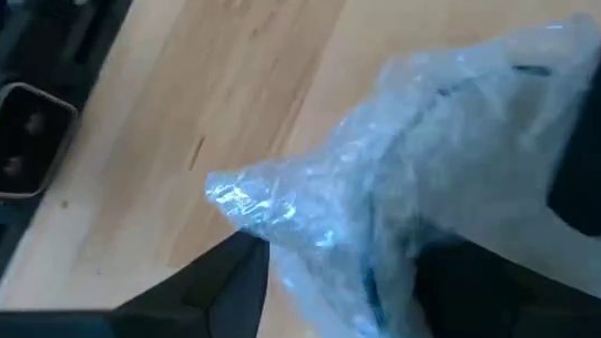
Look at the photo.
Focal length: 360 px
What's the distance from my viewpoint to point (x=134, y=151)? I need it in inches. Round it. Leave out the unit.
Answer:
6
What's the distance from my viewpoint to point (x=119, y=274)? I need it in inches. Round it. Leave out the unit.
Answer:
6
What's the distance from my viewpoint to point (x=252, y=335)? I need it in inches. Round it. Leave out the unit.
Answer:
3
